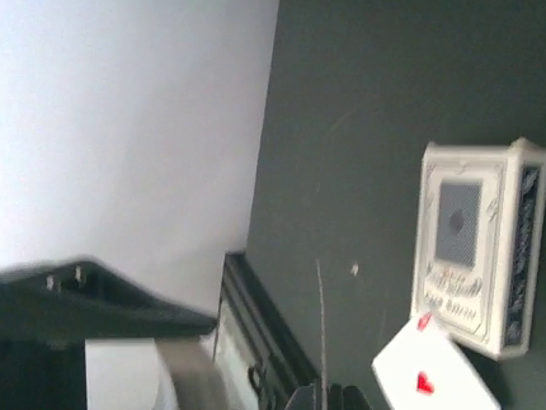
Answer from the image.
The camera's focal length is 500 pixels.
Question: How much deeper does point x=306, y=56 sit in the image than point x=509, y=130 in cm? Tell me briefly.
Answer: Point x=306, y=56 sits 22.8 cm further back.

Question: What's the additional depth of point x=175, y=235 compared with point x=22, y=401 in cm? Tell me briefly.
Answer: Around 46.2 cm, I think.

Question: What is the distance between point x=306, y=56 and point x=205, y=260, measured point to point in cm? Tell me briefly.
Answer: ~33.5 cm

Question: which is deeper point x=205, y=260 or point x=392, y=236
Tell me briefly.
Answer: Point x=205, y=260.

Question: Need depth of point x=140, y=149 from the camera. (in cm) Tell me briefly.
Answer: Roughly 60.3 cm.

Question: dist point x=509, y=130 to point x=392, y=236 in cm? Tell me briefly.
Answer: About 11.0 cm, straight-line.

